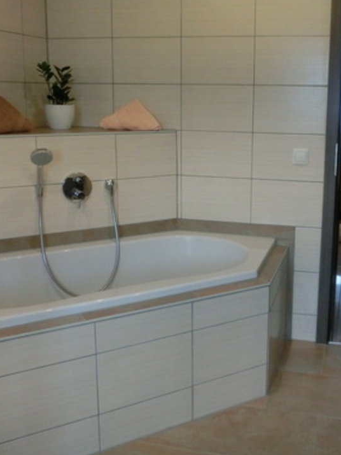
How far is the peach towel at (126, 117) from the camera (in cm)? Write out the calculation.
Endpoints: (99, 124), (161, 124)
Actual size ~ 33.6 cm
Size in the image = 161 - 99 = 62 px
Focal length ~ 530 px
Depth = focal length * actual size / size in the image = 530 * 33.6 / 62 = 287.2 cm
